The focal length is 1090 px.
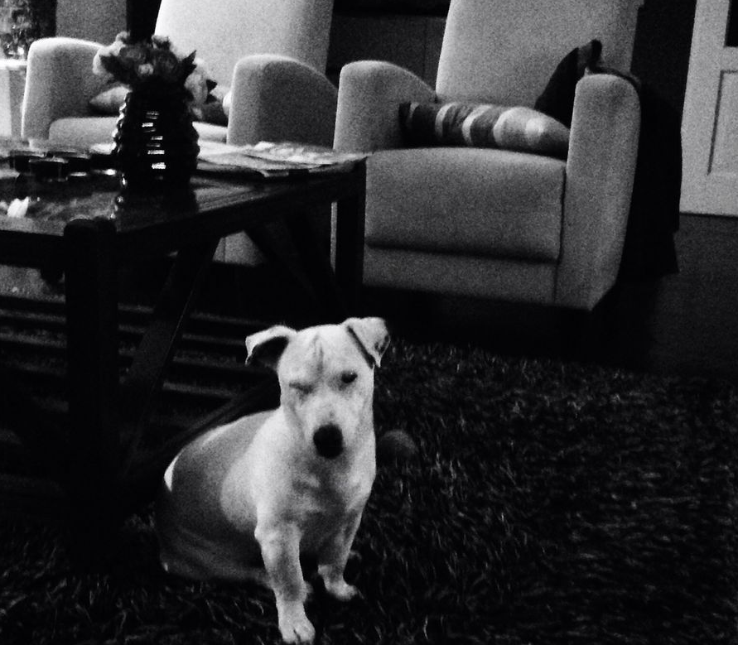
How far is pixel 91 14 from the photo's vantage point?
15.6 feet

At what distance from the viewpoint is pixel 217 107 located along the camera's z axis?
3283mm

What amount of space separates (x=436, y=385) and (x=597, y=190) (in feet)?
2.26

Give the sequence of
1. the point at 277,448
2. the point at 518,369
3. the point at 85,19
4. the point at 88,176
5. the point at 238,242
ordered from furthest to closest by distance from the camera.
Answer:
the point at 85,19 → the point at 238,242 → the point at 518,369 → the point at 88,176 → the point at 277,448

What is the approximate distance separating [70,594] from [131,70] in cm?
81

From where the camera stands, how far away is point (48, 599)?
1.25 metres

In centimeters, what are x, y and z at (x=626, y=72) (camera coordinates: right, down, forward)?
(68, -66, 291)

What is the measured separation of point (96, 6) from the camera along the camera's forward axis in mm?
4753

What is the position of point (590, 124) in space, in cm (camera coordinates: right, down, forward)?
(51, -45, 252)

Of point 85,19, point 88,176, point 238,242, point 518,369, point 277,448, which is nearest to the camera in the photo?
point 277,448

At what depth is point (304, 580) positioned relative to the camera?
52.8 inches

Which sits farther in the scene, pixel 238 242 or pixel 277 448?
pixel 238 242

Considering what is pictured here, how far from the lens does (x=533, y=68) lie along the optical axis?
10.4 feet

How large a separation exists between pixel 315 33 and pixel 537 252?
130cm

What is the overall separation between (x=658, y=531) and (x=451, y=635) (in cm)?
45

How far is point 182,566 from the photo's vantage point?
135cm

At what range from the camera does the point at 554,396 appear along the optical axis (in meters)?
2.14

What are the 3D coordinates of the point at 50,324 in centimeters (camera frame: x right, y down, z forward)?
(-63, 0, 214)

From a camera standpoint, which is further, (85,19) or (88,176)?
(85,19)

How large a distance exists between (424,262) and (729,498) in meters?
1.17

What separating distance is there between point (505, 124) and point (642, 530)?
4.86ft

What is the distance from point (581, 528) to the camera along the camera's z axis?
1.55m

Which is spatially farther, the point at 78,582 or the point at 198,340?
the point at 198,340
